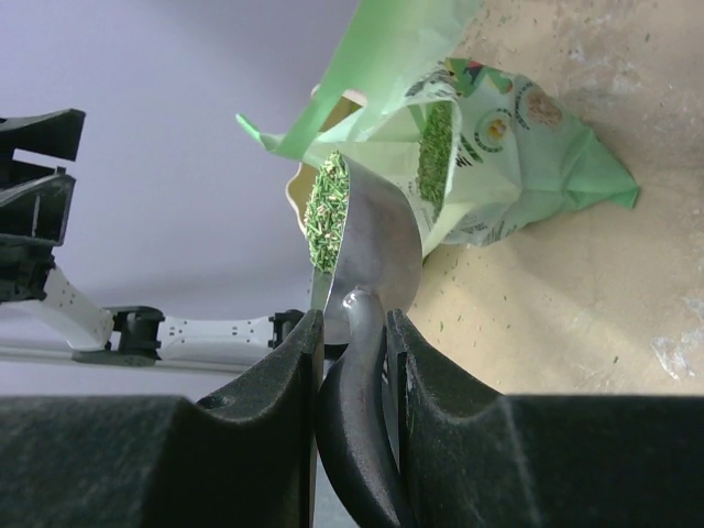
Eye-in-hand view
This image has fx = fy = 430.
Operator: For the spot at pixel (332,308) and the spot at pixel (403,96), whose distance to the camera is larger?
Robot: the spot at pixel (403,96)
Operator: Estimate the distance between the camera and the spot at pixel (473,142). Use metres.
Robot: about 0.38 m
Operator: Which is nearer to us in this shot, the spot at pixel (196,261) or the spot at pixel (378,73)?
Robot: the spot at pixel (378,73)
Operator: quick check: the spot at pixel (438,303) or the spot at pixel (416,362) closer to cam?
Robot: the spot at pixel (416,362)
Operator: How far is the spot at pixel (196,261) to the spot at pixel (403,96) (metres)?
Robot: about 0.78 m
